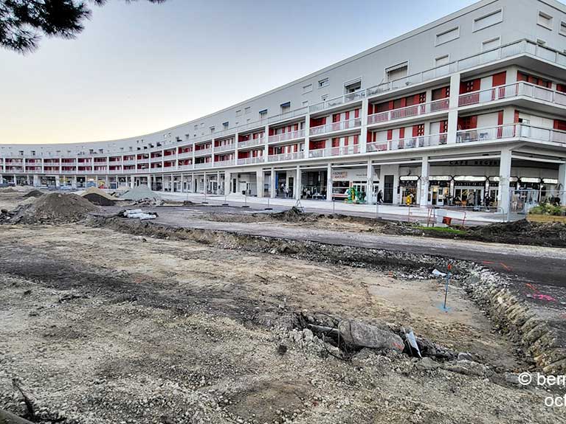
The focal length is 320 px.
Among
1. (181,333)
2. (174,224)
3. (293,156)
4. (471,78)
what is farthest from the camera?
(293,156)

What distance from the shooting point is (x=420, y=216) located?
21448 mm

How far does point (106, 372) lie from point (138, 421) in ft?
3.25

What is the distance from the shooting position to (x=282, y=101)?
152 feet

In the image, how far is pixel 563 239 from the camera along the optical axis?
39.4ft

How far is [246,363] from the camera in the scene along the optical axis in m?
3.66

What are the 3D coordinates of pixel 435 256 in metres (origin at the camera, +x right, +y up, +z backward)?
(4.61, -1.36, -9.48)

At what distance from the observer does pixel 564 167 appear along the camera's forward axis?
25604 millimetres

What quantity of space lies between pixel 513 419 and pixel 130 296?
5847 millimetres

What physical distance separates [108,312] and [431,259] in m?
8.38

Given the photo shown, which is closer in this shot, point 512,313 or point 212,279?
point 512,313

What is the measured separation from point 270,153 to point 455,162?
26.1 metres

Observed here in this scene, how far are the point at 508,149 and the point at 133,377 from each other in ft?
87.8

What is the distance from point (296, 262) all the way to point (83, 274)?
536 centimetres

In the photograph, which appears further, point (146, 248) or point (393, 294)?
point (146, 248)

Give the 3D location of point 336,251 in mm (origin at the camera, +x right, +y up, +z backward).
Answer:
(1771, -1319, -10496)

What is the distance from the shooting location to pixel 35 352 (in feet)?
12.7

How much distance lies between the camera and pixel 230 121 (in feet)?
191

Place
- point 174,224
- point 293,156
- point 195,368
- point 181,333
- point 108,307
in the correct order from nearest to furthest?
point 195,368 < point 181,333 < point 108,307 < point 174,224 < point 293,156

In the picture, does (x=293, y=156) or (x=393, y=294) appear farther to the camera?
(x=293, y=156)

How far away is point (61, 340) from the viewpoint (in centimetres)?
419

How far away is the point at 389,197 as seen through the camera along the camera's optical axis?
33.8 m

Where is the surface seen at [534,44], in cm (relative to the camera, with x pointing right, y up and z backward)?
(1818, 1210, -2234)
